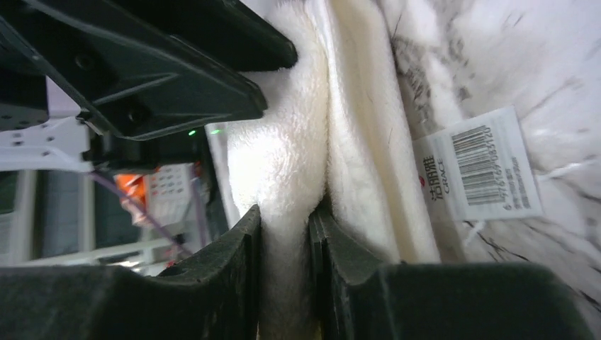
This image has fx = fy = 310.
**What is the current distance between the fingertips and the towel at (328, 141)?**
roughly 4.2 cm

